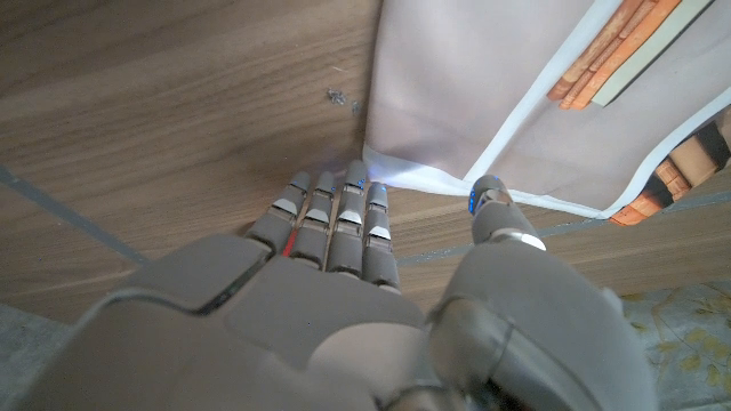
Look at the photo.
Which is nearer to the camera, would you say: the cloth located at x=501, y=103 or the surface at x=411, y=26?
surface at x=411, y=26
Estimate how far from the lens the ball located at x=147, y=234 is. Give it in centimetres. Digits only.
not in view
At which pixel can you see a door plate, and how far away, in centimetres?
not in view
